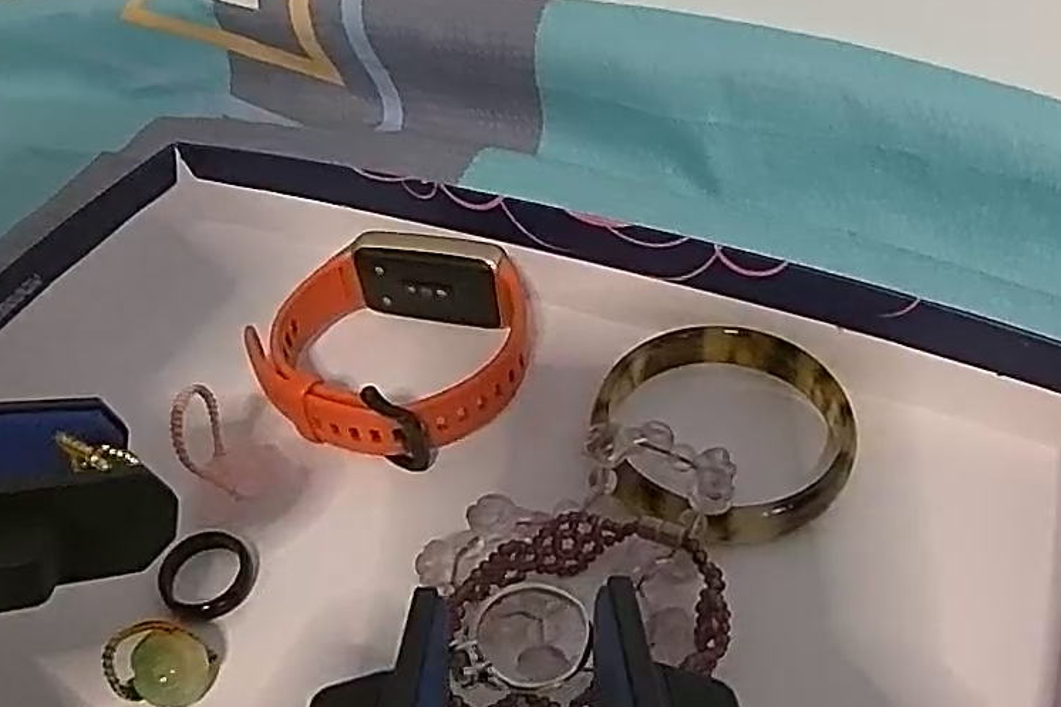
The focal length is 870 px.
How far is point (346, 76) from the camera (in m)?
0.355
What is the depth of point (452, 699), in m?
0.152
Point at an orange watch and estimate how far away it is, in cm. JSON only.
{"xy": [411, 278], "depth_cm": 22.9}
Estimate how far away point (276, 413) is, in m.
0.218
